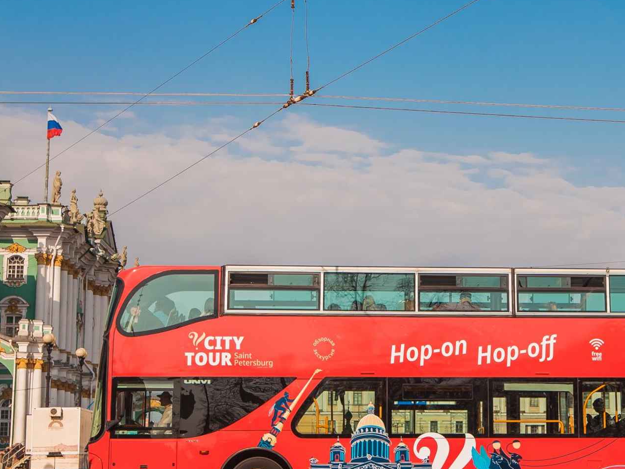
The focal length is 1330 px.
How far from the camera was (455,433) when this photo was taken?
849 inches

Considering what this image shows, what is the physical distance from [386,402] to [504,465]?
7.14 feet

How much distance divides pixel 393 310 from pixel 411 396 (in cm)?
142

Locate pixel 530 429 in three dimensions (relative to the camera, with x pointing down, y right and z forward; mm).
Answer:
(3171, 3544, 21526)

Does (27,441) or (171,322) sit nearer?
(171,322)

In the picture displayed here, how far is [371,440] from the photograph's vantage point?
21573 mm

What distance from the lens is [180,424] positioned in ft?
70.7

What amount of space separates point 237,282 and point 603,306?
598cm

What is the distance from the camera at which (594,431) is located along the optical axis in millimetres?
21424

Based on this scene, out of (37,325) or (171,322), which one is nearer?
(171,322)

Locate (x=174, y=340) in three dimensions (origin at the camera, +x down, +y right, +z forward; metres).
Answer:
(1.69, -2.19, 21.58)

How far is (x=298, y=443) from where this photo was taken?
21.5 m

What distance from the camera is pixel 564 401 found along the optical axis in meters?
21.5

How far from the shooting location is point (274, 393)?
21521 mm

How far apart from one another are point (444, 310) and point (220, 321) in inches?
143

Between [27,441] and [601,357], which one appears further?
[27,441]

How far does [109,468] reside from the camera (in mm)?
21488

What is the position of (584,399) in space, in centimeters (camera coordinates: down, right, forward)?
(269, 443, 2148)

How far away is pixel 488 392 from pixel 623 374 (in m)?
2.23

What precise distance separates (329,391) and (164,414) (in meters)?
2.65

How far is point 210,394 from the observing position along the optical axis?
21529mm

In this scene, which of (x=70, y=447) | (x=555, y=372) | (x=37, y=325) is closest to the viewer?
(x=555, y=372)

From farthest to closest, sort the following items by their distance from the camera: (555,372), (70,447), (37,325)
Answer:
(37,325), (70,447), (555,372)
